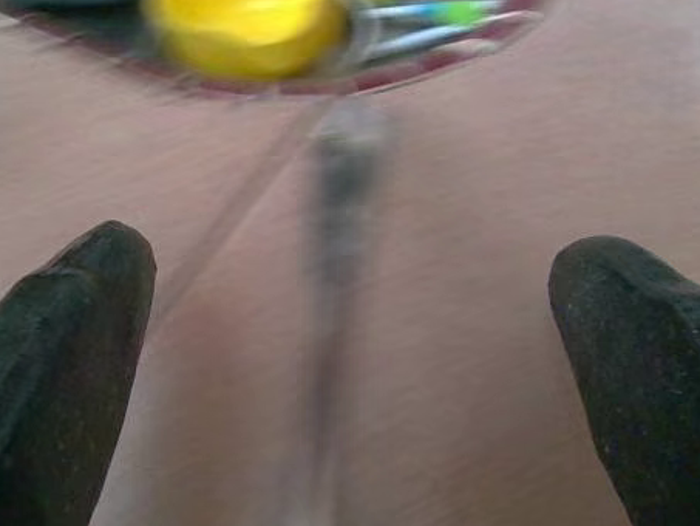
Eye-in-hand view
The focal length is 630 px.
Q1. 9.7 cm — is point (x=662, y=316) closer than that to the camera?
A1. Yes.

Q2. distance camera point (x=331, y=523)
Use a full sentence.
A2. Point (x=331, y=523) has a depth from the camera of 10.4 cm.

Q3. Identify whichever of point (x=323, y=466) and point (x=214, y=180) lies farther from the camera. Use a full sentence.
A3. Looking at point (x=323, y=466) and point (x=214, y=180), the one further back is point (x=214, y=180).

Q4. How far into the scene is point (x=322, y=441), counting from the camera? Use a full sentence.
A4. The camera is separated from point (x=322, y=441) by 11.1 cm.

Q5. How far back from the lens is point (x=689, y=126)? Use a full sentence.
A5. The z-distance from the camera to point (x=689, y=126) is 15.9 cm.

